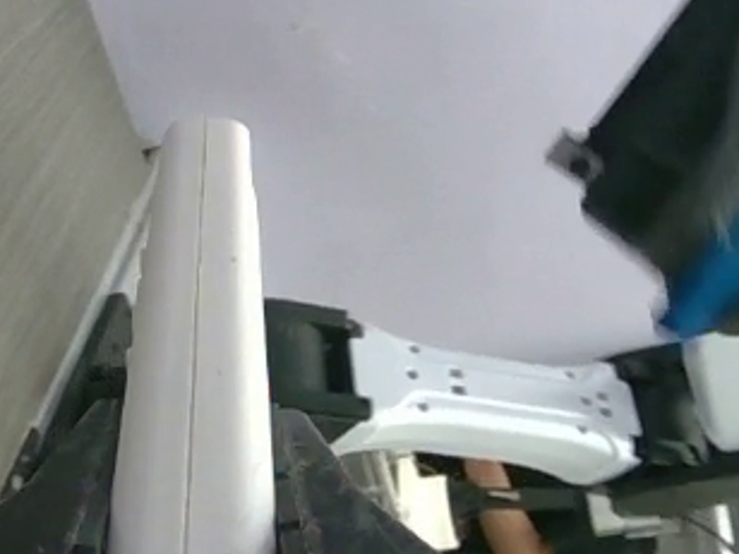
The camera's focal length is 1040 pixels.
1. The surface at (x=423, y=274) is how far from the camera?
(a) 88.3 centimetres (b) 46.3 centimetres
(a)
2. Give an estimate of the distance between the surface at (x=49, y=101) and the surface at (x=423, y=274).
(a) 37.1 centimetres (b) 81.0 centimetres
(a)
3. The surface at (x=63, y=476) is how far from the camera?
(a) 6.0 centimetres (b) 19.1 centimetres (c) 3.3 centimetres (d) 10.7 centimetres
(d)
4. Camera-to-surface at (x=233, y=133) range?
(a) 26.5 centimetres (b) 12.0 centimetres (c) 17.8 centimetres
(c)
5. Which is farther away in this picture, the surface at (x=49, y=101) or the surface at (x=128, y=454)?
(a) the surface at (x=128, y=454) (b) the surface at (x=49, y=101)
(b)
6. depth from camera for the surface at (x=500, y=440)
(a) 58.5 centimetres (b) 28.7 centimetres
(a)
